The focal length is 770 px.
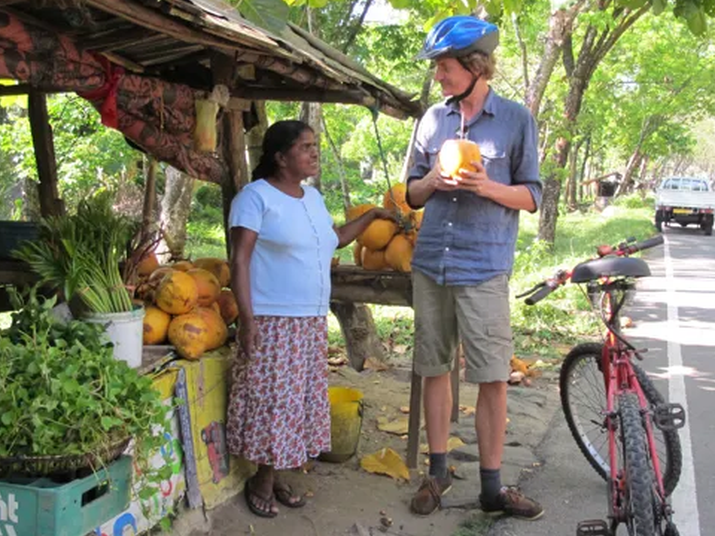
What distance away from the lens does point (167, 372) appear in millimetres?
3590

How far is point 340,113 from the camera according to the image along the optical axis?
15835 millimetres

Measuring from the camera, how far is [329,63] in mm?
4634

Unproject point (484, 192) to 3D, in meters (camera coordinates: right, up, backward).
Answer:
(0.58, 0.34, -3.50)

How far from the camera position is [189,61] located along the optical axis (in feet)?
15.2

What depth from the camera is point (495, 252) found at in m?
3.68

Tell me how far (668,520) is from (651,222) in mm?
24442

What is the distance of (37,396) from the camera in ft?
7.39

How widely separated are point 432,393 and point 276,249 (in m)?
1.06

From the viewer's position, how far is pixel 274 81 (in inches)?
192

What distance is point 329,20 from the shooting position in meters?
11.1

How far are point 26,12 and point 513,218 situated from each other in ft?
8.00

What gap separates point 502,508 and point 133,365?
1.89 meters

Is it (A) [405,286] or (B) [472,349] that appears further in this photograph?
(A) [405,286]

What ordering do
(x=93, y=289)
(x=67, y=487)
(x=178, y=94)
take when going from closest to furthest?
1. (x=67, y=487)
2. (x=93, y=289)
3. (x=178, y=94)

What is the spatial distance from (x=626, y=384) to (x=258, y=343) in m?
1.67

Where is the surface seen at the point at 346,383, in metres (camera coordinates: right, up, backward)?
(-0.08, -0.89, -5.98)

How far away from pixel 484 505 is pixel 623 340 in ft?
3.56

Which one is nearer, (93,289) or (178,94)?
(93,289)

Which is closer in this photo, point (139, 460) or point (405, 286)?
point (139, 460)

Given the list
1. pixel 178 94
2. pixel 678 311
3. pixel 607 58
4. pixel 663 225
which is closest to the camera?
pixel 178 94

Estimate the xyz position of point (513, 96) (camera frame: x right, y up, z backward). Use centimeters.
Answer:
(489, 540, -2417)

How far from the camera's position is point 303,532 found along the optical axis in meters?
3.67
